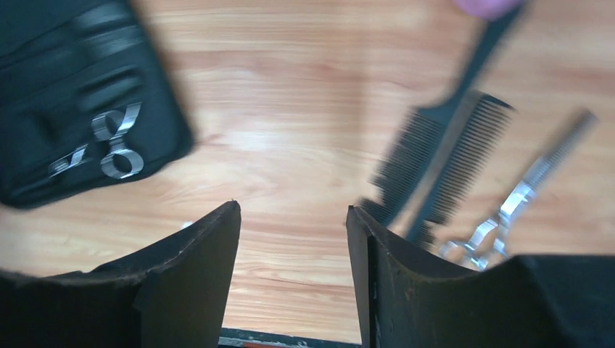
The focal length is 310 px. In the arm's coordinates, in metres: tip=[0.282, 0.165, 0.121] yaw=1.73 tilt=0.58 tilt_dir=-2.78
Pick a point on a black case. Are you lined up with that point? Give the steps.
Black case: at (82, 68)
Spot straight below the gripper: (316, 154)
Gap right in the picture: about -0.186 m
Gap up in the picture: about 0.068 m
Picture right, in the arm's axes = (cos(yaw), sin(yaw)) = (cos(1.73), sin(1.73)) = (-0.159, 0.987)
Picture up, in the arm's axes = (-sin(yaw), cos(yaw)) = (-0.987, -0.159)
Move = gap right * picture right + gap up * picture up = -0.186 * (-0.159, 0.987) + 0.068 * (-0.987, -0.159) = (-0.038, -0.194) m
New position = tip + move = (0.282, 0.165) + (-0.038, -0.194) = (0.244, -0.029) m
Distance to move = sqrt((-0.038)^2 + (-0.194)^2) = 0.198 m
Lined up (within 0.02 m)? 0.198 >= 0.02, so no
